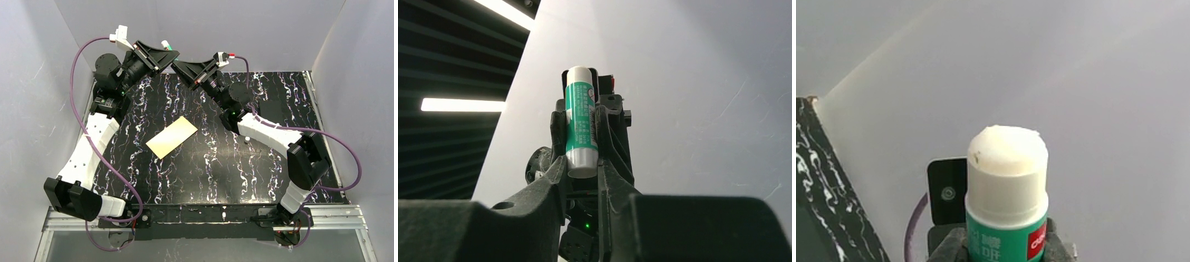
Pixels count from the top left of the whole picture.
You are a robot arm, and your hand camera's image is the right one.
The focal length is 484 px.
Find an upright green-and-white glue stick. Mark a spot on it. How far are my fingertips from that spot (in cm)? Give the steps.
Where the fingertips would meet: at (1004, 239), depth ≈ 14.9 cm
Upright green-and-white glue stick: at (1006, 194), depth ≈ 10.6 cm
Forward = object depth - fingertip depth = 10.6 - 14.9 = -4.3 cm
Right of the fingertips ≈ 0.1 cm
Down from the fingertips ≈ -1.5 cm
Total distance = √(forward² + right² + down²) = √((-4.3)² + 0.1² + (-1.5)²) = 4.6 cm
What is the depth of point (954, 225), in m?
0.281
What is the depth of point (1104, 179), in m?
0.779
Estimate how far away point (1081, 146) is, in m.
0.788
